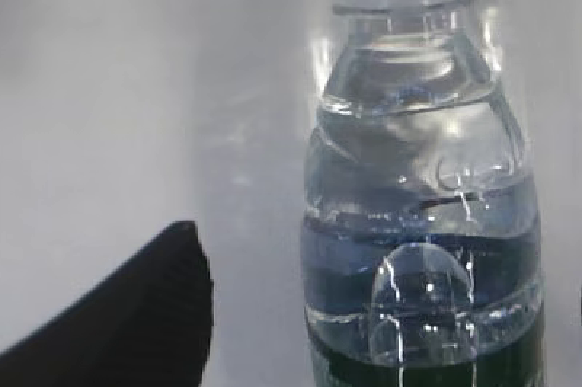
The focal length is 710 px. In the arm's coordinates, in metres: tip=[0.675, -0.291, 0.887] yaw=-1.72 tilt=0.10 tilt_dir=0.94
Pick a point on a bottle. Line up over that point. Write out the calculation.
Bottle: at (425, 248)
Where the gripper would land: (403, 149)
Gap right in the image ~ 0.006 m
Gap up in the image ~ -0.021 m
Image right, in the arm's axes = (cos(yaw), sin(yaw)) = (cos(-1.72), sin(-1.72)) = (-0.149, -0.989)
Image up, in the arm's axes = (-sin(yaw), cos(yaw)) = (0.989, -0.149)
Move = gap right * image right + gap up * image up = 0.006 * (-0.149, -0.989) + (-0.021) * (0.989, -0.149) = (-0.022, -0.003) m
Goal = tip + move = (0.675, -0.291) + (-0.022, -0.003) = (0.653, -0.294) m
Distance to move = sqrt((-0.022)**2 + (-0.003)**2) = 0.022 m
Lined up before moving (within 0.02 m)? 0.022 >= 0.02, so no
